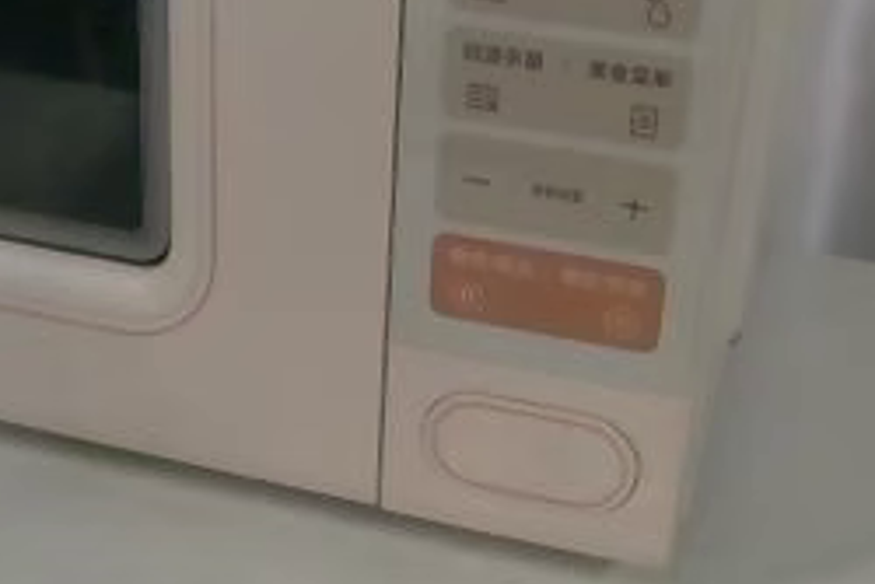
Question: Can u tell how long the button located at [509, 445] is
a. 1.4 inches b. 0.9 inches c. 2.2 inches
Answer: c.

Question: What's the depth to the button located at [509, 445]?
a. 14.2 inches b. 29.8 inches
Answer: a.

